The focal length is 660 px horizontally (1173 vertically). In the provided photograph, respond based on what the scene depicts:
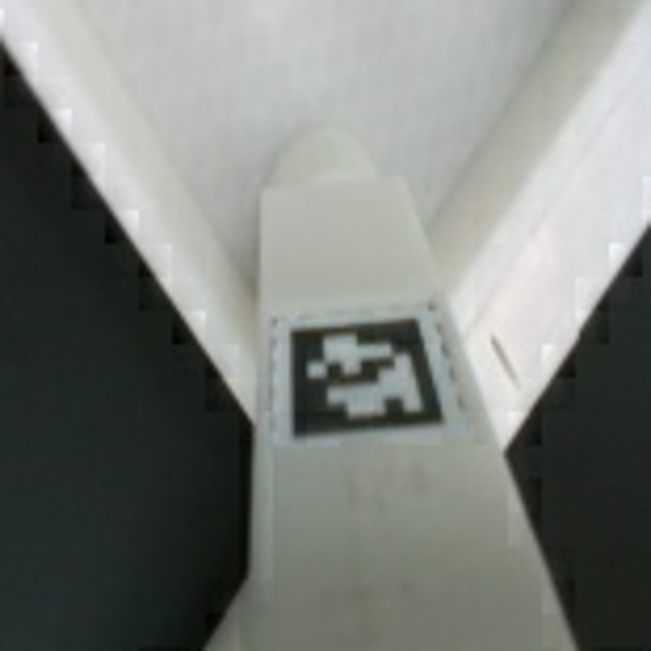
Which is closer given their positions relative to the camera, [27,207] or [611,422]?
[27,207]

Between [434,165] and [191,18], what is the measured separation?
0.209 ft

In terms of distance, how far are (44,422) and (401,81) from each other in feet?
0.337

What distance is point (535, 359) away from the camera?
160 mm

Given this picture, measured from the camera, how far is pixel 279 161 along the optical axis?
165mm

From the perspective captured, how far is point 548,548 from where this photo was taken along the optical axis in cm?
20.5

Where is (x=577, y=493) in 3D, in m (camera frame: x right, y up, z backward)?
(0.078, -0.029, -0.202)

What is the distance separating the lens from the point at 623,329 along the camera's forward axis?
0.634ft

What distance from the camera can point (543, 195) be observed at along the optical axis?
151mm

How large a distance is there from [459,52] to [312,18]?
0.038 m

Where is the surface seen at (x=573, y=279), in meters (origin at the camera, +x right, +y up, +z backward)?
(0.059, 0.006, -0.157)

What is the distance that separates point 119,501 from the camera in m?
0.179

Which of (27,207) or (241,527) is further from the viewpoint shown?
(241,527)

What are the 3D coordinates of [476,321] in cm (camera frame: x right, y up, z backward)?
(3.6, 0.1, -15.5)

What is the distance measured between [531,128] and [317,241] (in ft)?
0.211

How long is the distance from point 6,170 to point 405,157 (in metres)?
0.096

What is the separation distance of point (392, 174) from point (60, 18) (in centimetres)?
7.9

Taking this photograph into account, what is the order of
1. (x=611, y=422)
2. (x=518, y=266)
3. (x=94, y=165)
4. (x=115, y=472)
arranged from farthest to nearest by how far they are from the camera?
1. (x=611, y=422)
2. (x=115, y=472)
3. (x=518, y=266)
4. (x=94, y=165)

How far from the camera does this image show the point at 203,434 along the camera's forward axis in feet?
0.586

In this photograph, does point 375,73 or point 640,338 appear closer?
point 375,73

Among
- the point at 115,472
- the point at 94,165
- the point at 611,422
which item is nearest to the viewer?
the point at 94,165

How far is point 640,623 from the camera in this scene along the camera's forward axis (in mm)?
217

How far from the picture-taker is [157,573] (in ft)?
0.605
